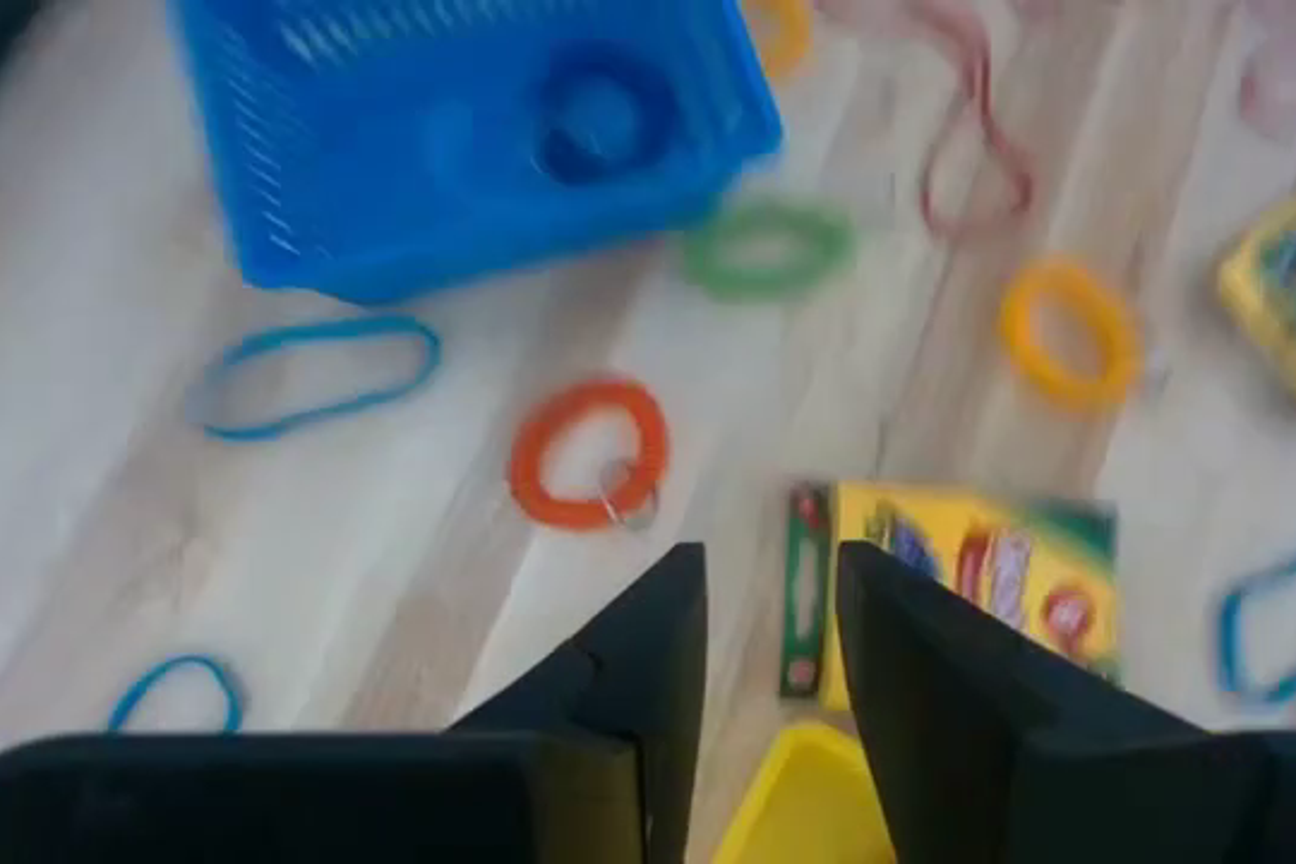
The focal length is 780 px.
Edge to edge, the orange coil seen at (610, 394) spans five centimetres.
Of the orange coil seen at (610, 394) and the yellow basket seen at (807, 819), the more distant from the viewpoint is the orange coil.
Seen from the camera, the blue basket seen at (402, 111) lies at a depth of twenty-seven centimetres.
